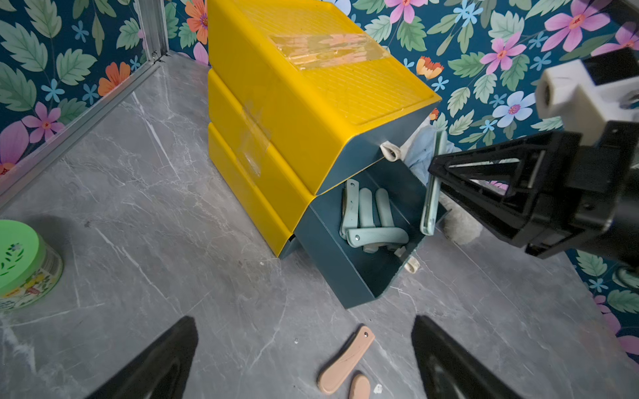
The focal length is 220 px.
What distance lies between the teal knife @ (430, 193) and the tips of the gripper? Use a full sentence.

Distance from the claw tips to the teal knife @ (430, 193) is estimated at 18.2cm.

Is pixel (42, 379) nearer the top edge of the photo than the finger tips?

No.

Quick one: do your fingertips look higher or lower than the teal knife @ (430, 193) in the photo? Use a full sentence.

In the photo, the fingertips appear lower than the teal knife @ (430, 193).

